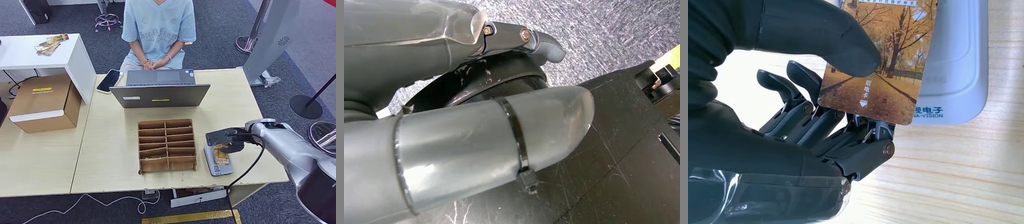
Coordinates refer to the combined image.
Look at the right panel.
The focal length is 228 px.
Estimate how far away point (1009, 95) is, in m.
0.150
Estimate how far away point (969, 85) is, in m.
0.126
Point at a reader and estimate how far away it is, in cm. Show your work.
Position in the image: (962, 50)
Endpoints: (930, 44), (987, 54)
Size in the image = √((987 − 930)² + (54 − 44)²) = 58 px
True size ≈ 3.0 cm
Distance = focal length × true size ÷ size in the image = 228 × 3.0 ÷ 58 = 11.8 cm
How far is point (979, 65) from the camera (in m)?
0.122
